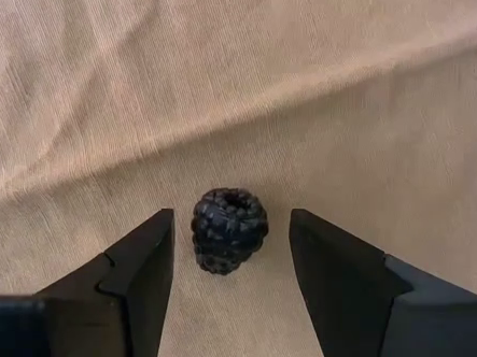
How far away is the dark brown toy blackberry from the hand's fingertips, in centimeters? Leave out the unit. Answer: 1.0
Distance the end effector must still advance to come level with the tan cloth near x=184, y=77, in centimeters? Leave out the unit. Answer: 1.7
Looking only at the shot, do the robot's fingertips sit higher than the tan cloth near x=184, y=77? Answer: no
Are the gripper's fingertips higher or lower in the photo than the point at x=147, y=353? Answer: higher
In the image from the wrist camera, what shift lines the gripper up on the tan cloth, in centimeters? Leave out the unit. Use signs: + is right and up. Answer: -1.7, +4.4
